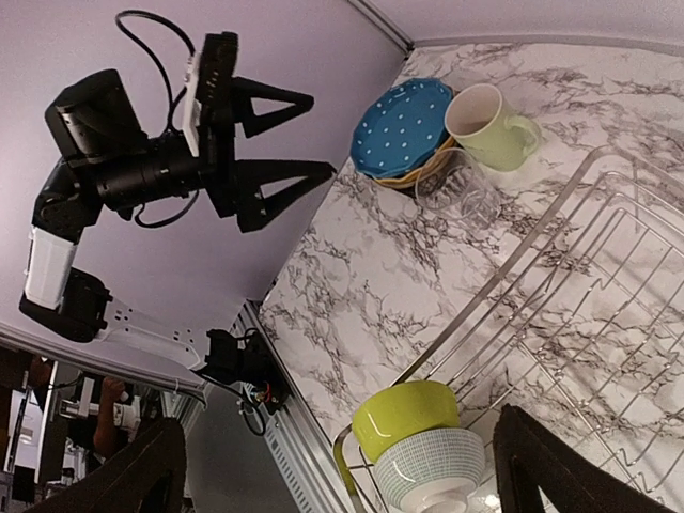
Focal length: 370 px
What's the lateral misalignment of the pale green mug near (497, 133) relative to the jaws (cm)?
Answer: Right 18.3 cm
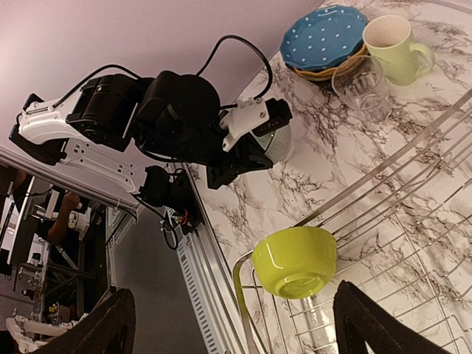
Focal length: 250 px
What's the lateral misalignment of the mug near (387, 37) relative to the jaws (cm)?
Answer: Right 25.7 cm
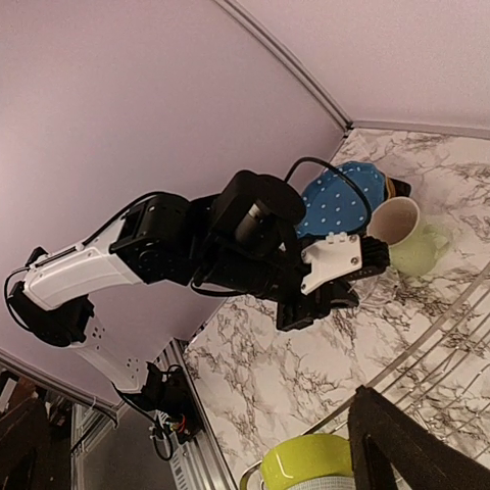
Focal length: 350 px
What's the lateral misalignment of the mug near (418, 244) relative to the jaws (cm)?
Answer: Right 29.2 cm
